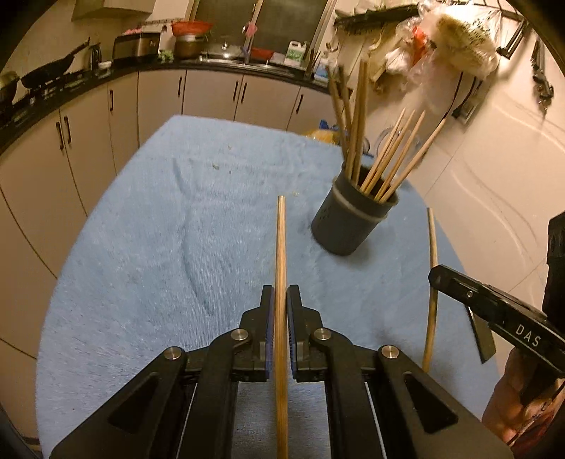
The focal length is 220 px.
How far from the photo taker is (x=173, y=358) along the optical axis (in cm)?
6.4

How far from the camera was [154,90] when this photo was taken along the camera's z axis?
0.995m

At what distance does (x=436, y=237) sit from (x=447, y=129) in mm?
444

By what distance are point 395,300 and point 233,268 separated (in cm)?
21.5

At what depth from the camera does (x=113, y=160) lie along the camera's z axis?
0.966 m

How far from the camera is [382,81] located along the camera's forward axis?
78.0 cm

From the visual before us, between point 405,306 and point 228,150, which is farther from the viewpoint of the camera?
point 228,150

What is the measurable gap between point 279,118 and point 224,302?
4.561ft

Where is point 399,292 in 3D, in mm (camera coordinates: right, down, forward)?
(168, 80, 269)

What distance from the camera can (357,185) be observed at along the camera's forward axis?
26.9cm

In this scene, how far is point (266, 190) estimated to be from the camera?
1.087ft

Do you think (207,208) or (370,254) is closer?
(207,208)

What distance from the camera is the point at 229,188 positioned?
31.1cm

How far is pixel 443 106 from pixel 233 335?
850 mm

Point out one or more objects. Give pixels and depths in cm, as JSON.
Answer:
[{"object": "chopstick", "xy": [281, 247], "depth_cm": 14.4}]

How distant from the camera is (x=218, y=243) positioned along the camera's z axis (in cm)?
24.1

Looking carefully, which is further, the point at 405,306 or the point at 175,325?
the point at 405,306

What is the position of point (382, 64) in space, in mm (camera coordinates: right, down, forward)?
(473, -796, 691)
